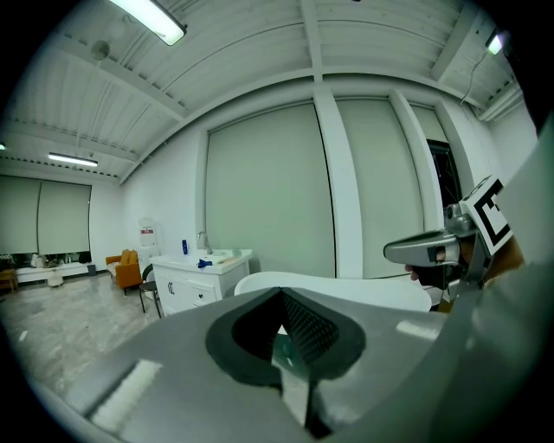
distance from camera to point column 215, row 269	0.78 m.
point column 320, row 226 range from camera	1.20 m.
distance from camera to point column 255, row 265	1.37 m.
